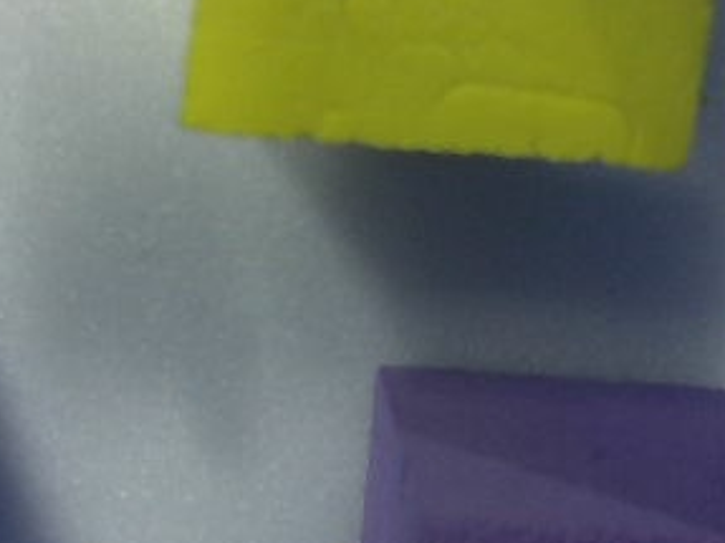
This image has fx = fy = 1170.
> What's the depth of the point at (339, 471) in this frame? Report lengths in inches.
7.9 in
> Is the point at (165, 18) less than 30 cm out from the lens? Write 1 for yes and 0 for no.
1
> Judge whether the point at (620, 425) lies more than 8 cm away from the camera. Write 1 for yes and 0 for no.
1
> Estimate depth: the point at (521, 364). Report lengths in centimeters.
20.0 cm
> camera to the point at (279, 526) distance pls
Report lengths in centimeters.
20.3 cm
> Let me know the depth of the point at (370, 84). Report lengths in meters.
0.126 m
